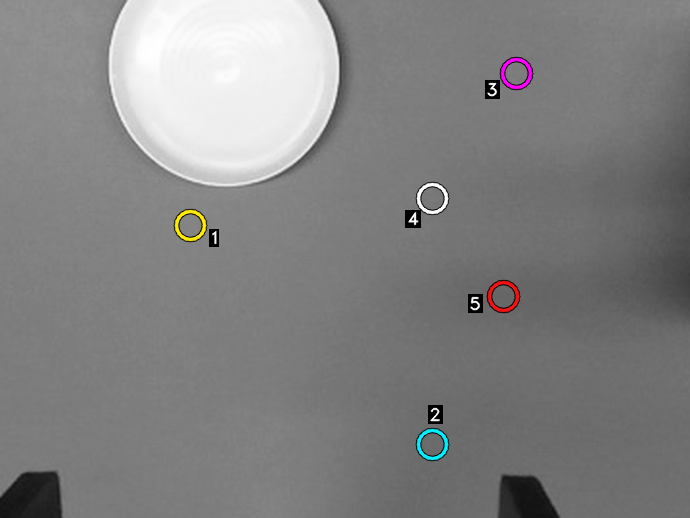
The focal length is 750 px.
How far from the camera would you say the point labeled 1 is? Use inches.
24.8 in
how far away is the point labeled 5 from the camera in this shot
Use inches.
25.1 in
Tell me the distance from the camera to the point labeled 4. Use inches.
24.4 in
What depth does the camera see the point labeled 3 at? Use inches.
23.4 in
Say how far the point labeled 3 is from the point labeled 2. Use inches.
12.9 in
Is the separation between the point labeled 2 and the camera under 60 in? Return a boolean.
True
